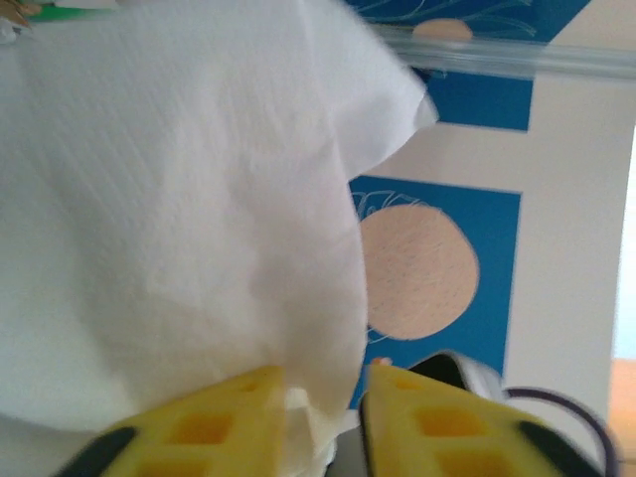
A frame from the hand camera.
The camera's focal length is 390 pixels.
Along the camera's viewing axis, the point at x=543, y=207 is 681 mm out.
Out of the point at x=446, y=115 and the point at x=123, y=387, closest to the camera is the point at x=123, y=387.
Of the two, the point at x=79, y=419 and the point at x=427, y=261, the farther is the point at x=427, y=261.
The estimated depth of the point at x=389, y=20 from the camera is 669 mm.
